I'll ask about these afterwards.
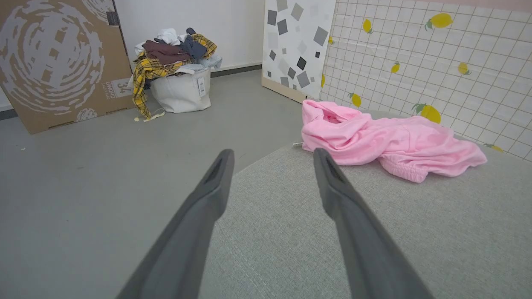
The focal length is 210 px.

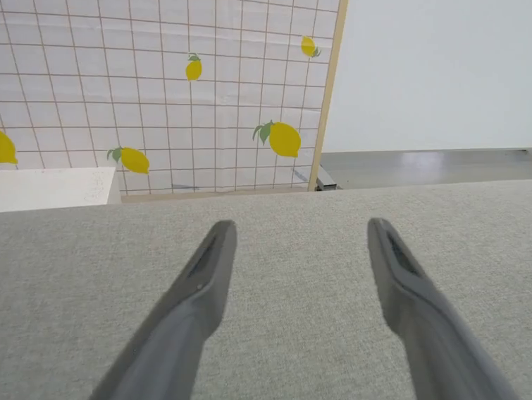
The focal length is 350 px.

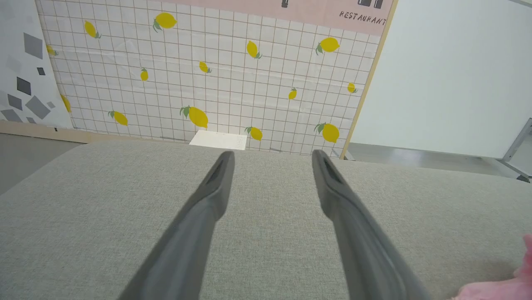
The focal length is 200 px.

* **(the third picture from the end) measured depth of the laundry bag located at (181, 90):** 120 cm
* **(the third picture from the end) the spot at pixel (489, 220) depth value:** 26 cm
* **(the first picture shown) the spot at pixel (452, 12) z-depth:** 71 cm
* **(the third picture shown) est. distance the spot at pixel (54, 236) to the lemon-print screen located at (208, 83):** 71 cm
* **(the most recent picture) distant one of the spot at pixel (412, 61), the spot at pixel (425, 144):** The spot at pixel (425, 144)
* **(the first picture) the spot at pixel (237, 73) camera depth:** 200 cm
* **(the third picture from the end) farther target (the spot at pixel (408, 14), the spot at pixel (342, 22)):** The spot at pixel (342, 22)
